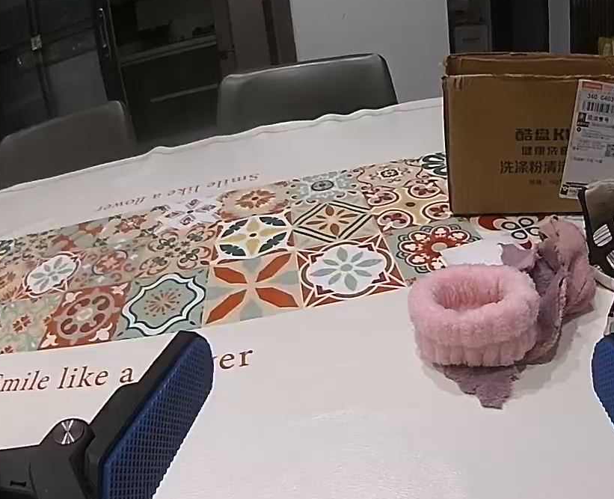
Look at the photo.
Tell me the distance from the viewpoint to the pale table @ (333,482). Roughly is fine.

Approx. 24 cm

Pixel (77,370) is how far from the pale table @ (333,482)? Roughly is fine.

Approx. 25 cm

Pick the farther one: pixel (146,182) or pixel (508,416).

Pixel (146,182)

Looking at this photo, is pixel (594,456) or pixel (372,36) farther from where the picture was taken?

Pixel (372,36)

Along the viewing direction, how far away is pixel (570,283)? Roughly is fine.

Approx. 30 cm

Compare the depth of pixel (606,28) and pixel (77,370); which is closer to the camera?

Pixel (77,370)

